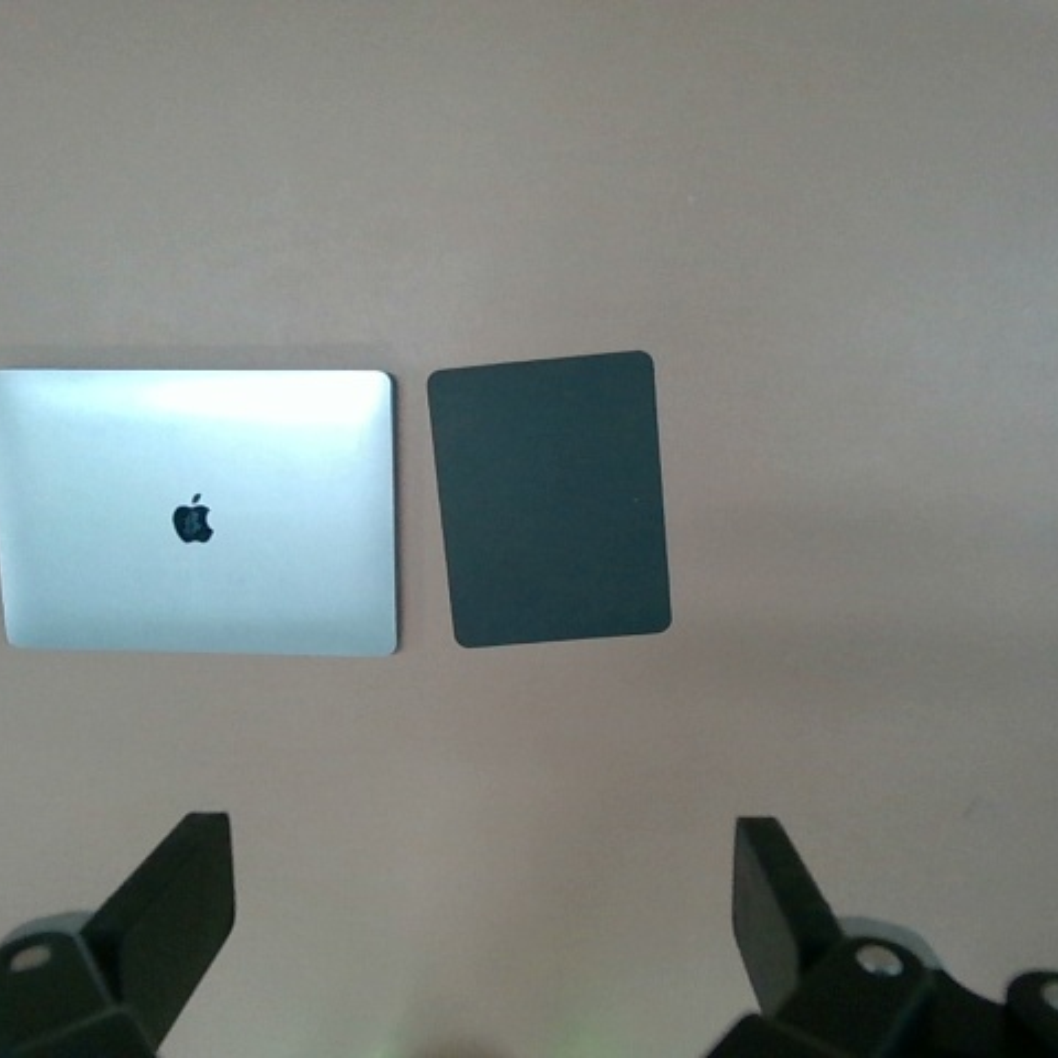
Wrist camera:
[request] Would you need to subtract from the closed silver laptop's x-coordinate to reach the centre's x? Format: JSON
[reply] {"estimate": "no"}
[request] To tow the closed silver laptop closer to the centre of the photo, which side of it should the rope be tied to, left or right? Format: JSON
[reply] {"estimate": "right"}
